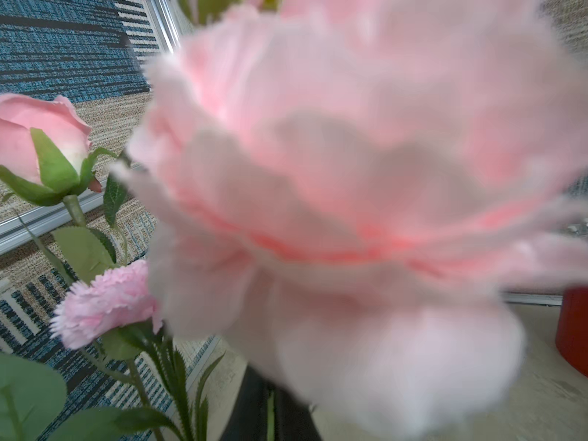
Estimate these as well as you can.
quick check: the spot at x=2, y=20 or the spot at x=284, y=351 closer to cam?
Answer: the spot at x=284, y=351
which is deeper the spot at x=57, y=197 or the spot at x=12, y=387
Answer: the spot at x=57, y=197
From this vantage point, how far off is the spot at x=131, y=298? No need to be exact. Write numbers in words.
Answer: eleven centimetres
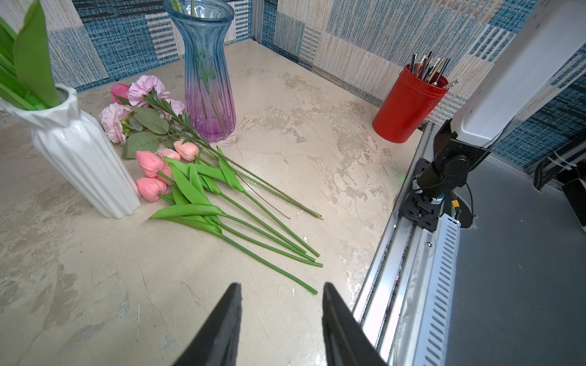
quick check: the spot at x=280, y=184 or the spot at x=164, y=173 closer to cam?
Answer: the spot at x=164, y=173
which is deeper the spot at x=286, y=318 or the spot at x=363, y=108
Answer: the spot at x=363, y=108
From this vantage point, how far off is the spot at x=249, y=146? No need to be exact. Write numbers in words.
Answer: forty-seven centimetres
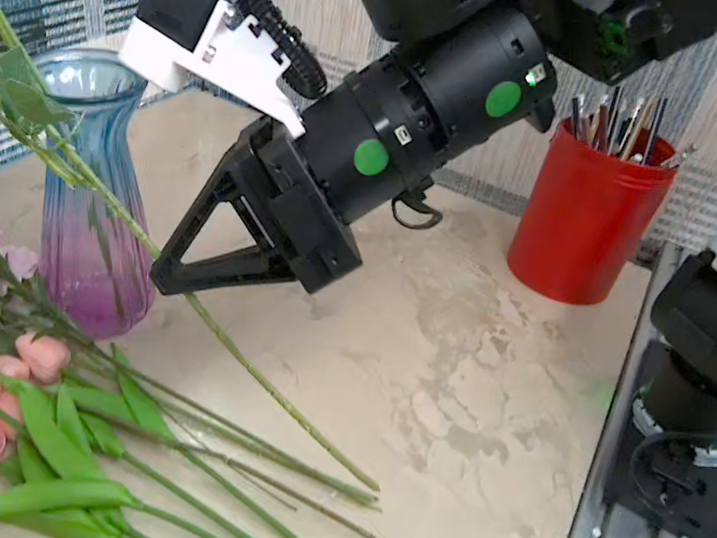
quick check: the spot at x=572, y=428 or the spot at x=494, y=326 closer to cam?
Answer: the spot at x=572, y=428
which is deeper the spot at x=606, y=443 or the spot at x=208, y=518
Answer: the spot at x=606, y=443
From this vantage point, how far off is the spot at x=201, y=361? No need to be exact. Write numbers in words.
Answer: fifty-one centimetres
